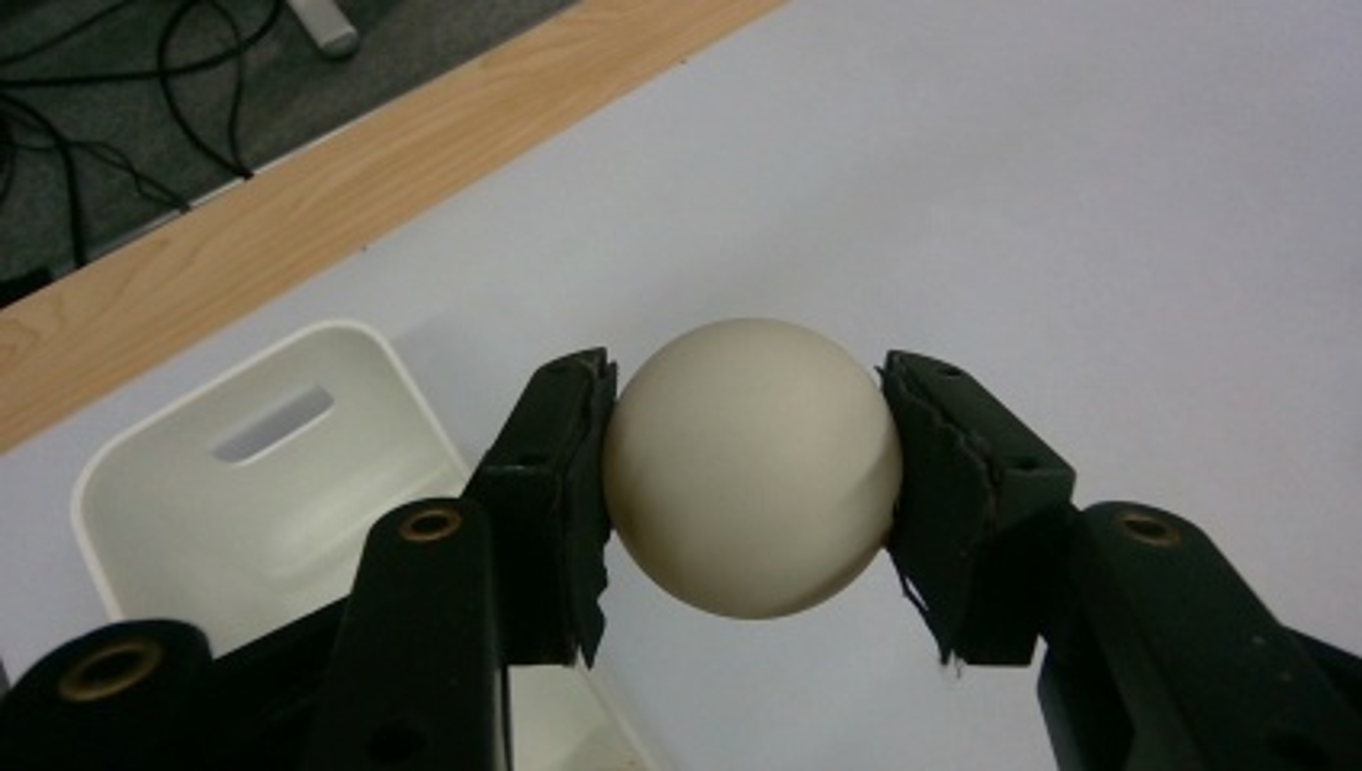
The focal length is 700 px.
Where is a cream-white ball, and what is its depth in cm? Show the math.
Location: (753, 457)
Opposite edges: (619, 534), (884, 402)
Span in pixels = sqrt((884 - 619)**2 + (534 - 402)**2) = 296 px
Real span ~ 3.9 cm
Depth = focal length * real span / span in pixels = 700 * 3.9 / 296 = 9.2 cm
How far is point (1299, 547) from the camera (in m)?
0.282
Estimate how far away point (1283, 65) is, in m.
0.387
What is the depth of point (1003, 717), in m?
0.258
